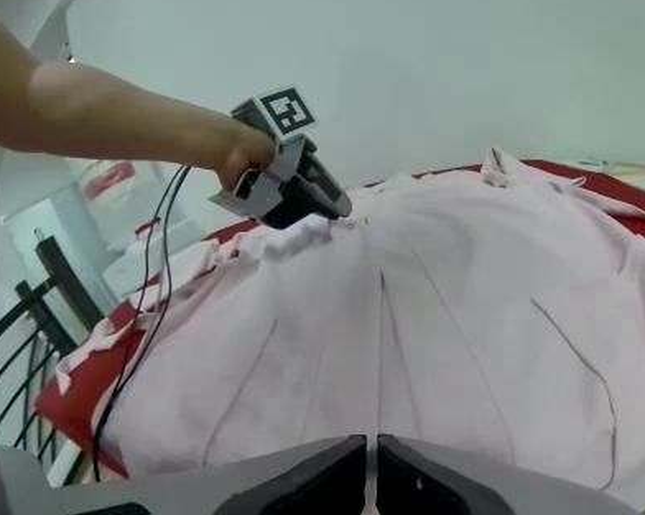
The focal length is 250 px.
### Compute the depth of the spot at (423, 168) in camera coordinates. Use centimetres. No need to be exact.
Looks like 74 centimeters.

### How far does the spot at (530, 415) lie from the point of view of this shot in centimetres? No need to be exact.
Close to 7 centimeters.

### Compute the depth difference, the spot at (369, 168) minus the spot at (311, 413). Use centimetres. No need to be exact.
By about 66 centimeters.

### Taking 7.1 centimeters as the threshold, is the spot at (512, 318) beyond it from the camera?
yes

### What is the depth value of the spot at (399, 285) in centimetres? No need to be exact.
The depth is 20 centimeters.

### Is the spot at (247, 320) at less than 56 centimeters from the camera?
yes

